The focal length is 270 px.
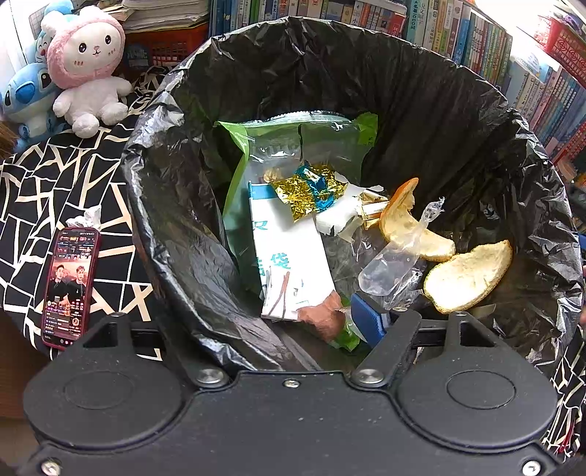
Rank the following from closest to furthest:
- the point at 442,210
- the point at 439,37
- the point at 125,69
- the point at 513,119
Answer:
the point at 513,119 < the point at 442,210 < the point at 439,37 < the point at 125,69

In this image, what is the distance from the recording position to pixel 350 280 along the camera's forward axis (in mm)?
222

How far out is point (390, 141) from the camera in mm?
255

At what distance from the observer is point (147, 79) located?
47.8 cm

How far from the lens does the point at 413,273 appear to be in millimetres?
198

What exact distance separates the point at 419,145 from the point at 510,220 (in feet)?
0.380

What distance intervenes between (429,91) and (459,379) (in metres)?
0.243

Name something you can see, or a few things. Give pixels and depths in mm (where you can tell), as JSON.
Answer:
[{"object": "black bin liner", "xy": [531, 205]}, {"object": "white printed bag", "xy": [286, 256], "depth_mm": 221}, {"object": "green bag", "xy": [304, 139], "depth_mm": 227}, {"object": "phone", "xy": [70, 286], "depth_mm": 259}]

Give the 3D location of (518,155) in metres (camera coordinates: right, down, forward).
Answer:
(0.173, -0.058, 0.147)

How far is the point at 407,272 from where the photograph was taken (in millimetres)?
200

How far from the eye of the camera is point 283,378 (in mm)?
62

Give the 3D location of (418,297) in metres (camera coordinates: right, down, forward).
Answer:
(0.096, 0.048, 0.184)

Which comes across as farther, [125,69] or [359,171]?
[125,69]

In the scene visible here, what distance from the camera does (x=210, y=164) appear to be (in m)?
0.181

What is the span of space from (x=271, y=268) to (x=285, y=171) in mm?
84

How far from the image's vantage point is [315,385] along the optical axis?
59mm

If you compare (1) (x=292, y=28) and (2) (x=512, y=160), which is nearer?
(2) (x=512, y=160)

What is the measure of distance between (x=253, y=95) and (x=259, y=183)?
76 mm
